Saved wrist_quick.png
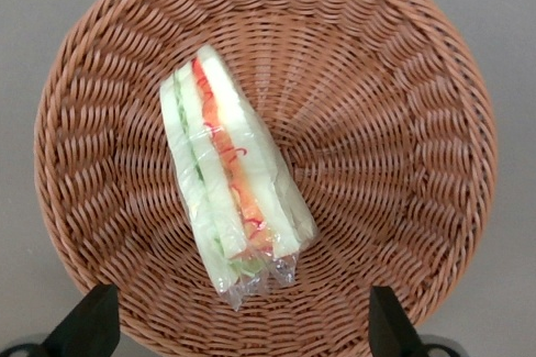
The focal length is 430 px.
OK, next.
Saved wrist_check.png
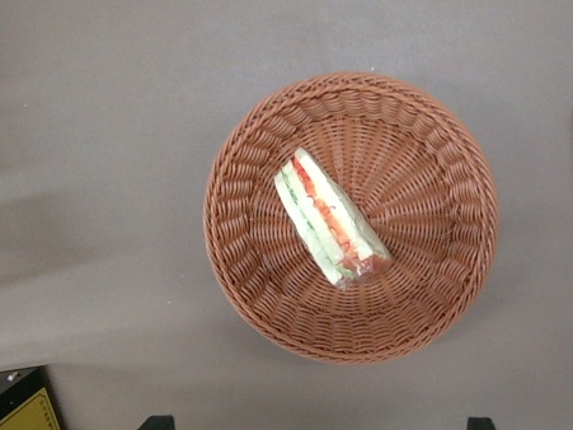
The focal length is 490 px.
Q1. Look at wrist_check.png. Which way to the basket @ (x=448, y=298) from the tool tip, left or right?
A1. right

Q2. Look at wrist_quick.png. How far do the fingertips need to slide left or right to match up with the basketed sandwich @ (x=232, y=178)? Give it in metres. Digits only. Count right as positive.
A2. -0.012

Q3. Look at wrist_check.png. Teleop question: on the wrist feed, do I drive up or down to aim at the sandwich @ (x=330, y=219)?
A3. up

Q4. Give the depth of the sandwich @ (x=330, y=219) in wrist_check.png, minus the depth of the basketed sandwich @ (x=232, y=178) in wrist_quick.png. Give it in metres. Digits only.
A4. 0.222

